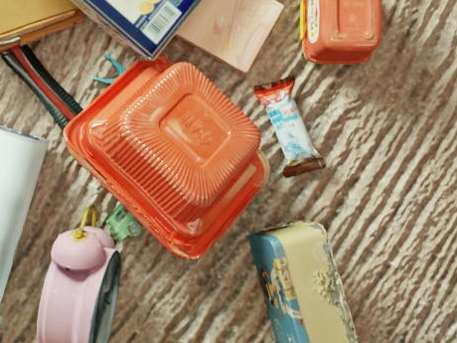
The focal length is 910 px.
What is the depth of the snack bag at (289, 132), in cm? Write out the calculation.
Opposite edges: (274, 81), (305, 173)
Physical size ≈ 10.2 cm
Size in pixels = √((305 - 274)² + (173 - 81)²) = 97 px
Distance from the camera = focal length × physical size / size in pixels = 910 × 10.2 / 97 = 95.7 cm
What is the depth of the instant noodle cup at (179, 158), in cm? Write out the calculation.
Opposite edges: (107, 87), (239, 216)
Physical size ≈ 18.2 cm
Size in pixels = √((239 - 107)² + (216 - 87)²) = 185 px
Distance from the camera = focal length × physical size / size in pixels = 910 × 18.2 / 185 = 89.5 cm
